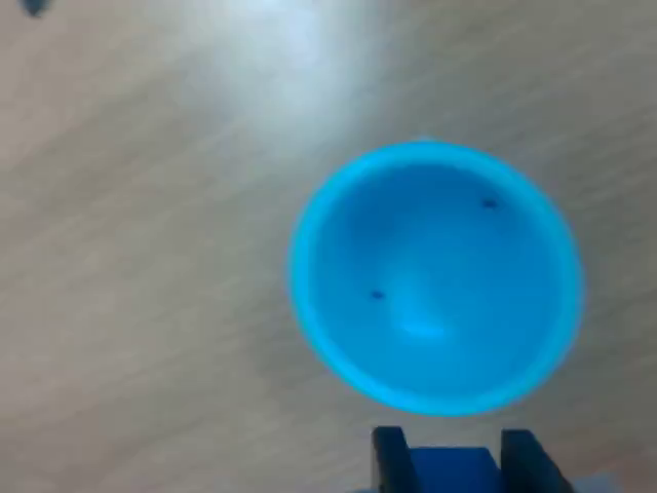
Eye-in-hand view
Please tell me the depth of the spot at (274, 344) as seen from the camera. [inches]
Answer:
12.6in
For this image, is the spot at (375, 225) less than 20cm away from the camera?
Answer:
no
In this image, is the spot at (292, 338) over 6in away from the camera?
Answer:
yes
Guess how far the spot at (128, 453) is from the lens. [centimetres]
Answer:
34.9cm
